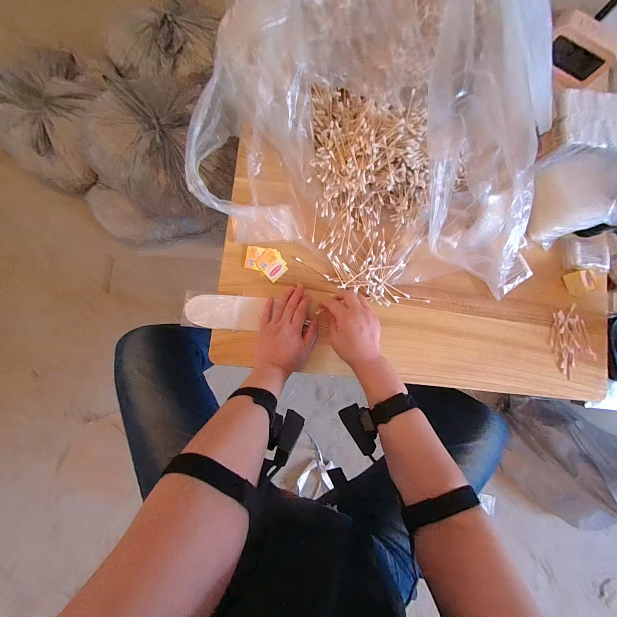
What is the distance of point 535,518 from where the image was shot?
0.973 meters

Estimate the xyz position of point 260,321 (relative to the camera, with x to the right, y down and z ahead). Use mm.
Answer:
(-86, 23, 482)

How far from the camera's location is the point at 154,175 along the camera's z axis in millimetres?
701

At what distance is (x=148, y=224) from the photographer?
89.7 centimetres

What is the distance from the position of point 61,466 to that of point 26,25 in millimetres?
1664

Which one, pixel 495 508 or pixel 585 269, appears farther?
pixel 495 508

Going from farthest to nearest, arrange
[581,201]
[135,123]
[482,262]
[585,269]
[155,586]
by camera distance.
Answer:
[135,123], [585,269], [581,201], [482,262], [155,586]

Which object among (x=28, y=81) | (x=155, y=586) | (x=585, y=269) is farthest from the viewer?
(x=28, y=81)

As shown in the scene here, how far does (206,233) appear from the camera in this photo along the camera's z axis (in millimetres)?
952

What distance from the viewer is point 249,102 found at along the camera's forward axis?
44.6 cm

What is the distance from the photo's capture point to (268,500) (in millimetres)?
380

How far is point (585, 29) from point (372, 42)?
444mm

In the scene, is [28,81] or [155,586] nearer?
[155,586]

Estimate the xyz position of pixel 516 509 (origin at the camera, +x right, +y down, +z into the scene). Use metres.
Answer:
(0.751, 0.724, 0.977)

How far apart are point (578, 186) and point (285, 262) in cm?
51.2

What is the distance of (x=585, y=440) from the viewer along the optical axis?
0.871 m

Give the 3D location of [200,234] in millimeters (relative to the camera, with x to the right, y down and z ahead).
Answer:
(-381, -260, 952)

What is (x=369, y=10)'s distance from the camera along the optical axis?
422mm

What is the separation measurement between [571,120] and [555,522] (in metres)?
1.253

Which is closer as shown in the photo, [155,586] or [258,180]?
[155,586]

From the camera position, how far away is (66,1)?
110.7cm

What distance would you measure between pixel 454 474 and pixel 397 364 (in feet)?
0.675

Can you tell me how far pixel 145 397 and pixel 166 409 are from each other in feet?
0.126
